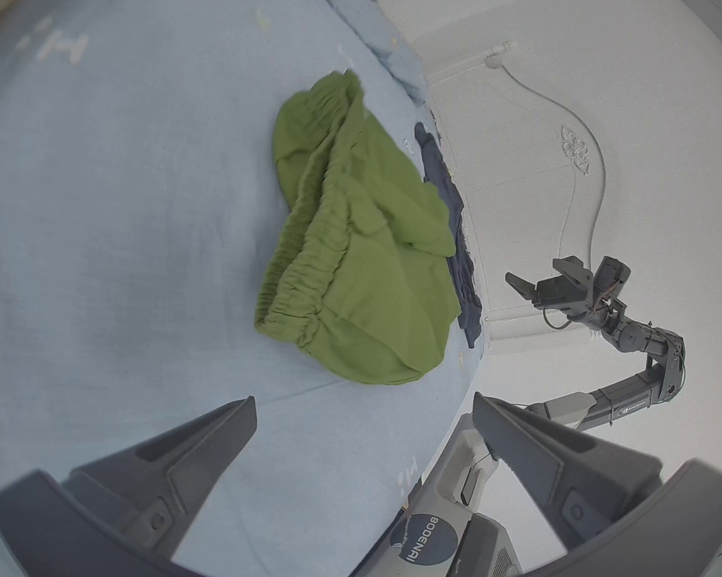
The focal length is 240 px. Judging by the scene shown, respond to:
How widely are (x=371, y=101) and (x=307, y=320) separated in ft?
1.403

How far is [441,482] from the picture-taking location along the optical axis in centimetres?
29.4

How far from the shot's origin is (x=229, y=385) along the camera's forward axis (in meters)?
0.108

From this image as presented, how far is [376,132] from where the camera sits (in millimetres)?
279

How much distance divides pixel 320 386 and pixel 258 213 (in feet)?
0.406

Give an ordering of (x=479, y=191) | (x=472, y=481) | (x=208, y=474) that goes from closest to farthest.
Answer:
(x=208, y=474) < (x=472, y=481) < (x=479, y=191)

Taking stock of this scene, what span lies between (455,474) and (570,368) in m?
0.679

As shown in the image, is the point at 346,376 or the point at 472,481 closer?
the point at 346,376

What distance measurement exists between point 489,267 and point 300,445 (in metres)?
0.931

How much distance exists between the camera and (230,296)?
119 millimetres

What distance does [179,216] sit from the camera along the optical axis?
0.101 metres

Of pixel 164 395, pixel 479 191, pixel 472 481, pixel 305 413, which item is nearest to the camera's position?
pixel 164 395

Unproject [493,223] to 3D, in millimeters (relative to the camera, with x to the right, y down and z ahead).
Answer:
(528, -257, 850)

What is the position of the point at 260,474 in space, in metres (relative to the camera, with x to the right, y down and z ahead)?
(-0.056, 0.104, 0.106)

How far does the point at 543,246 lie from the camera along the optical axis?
2.440 feet

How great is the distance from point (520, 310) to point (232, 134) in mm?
980

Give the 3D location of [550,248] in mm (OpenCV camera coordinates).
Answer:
(703, -145, 731)

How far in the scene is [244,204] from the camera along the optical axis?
13.4cm

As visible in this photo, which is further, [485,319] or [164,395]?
[485,319]

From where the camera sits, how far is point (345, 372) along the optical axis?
15.2 centimetres

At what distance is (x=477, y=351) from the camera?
2.280ft

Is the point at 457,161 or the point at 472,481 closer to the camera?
the point at 472,481

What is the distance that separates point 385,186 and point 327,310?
0.482ft
